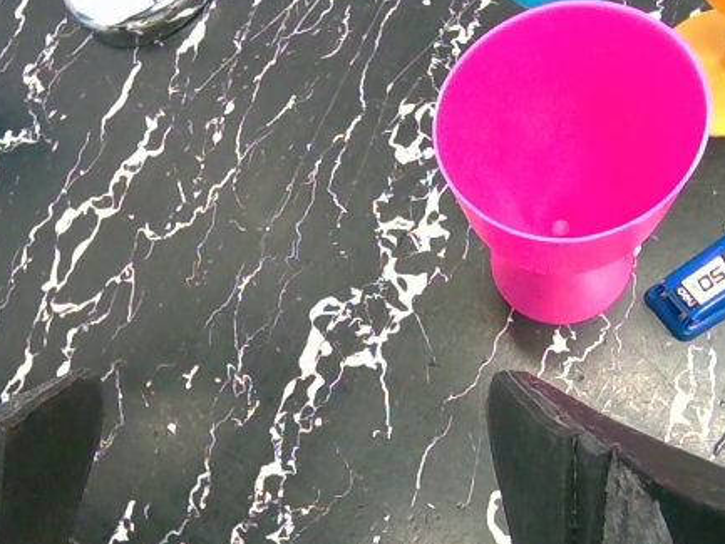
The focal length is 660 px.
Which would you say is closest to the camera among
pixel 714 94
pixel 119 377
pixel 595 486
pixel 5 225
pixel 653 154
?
pixel 595 486

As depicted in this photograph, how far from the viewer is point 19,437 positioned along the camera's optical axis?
0.10 metres

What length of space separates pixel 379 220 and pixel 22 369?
27.5 centimetres

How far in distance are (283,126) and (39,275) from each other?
0.687ft

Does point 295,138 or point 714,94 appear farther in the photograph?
point 295,138

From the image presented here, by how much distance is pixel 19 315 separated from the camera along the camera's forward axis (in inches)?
18.23

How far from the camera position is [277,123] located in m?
0.44

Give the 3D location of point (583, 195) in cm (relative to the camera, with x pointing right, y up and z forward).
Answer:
(9.9, 3.5, 30.5)

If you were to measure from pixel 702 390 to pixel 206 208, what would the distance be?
0.31m

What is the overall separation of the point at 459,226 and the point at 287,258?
108 mm

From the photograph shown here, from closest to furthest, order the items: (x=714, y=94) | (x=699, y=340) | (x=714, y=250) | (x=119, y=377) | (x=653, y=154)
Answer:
(x=653, y=154) → (x=714, y=250) → (x=699, y=340) → (x=714, y=94) → (x=119, y=377)

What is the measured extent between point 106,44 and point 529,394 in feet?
1.57

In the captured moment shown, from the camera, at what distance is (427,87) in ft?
1.36

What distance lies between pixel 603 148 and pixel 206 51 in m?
0.30

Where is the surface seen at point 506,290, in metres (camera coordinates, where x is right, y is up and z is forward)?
(0.079, -0.010, 0.366)

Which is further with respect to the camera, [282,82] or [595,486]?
[282,82]

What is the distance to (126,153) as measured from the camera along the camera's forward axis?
47.1 cm

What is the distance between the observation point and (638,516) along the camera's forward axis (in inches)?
3.26

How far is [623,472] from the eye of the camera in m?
0.09

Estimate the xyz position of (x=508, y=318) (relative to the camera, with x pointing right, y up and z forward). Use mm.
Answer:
(80, -26, 367)

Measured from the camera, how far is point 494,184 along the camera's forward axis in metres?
0.28

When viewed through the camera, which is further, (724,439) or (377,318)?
(377,318)

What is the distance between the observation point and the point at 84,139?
484 millimetres
